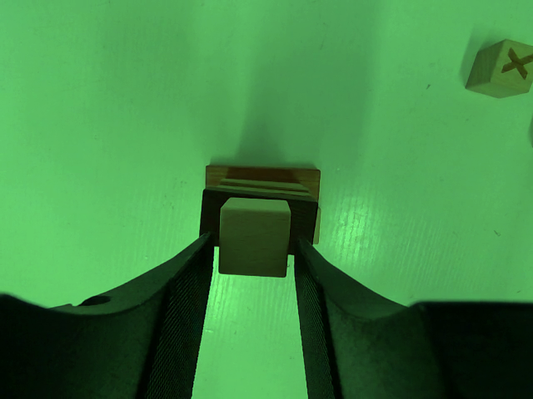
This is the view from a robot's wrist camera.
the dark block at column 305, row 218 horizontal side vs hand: right
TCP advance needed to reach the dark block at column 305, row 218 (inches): 0.8
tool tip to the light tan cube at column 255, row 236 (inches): 0.4
